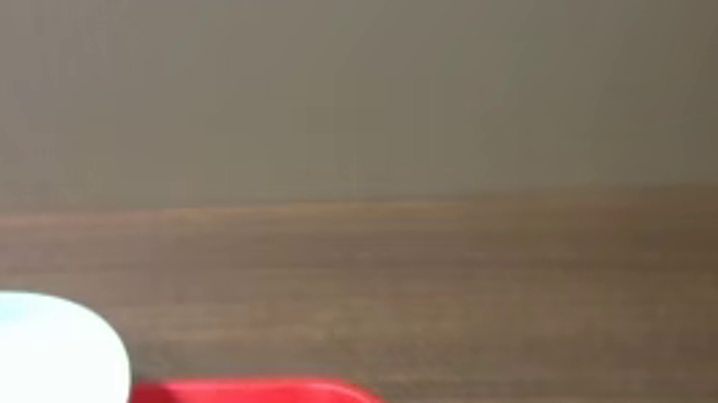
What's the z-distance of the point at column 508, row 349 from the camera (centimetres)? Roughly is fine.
45

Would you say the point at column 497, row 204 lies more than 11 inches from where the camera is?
Yes

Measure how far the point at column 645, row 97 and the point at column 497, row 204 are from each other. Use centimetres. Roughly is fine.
12

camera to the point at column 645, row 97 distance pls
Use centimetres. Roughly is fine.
58

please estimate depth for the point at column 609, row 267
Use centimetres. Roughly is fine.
51

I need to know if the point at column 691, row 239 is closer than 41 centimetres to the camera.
No

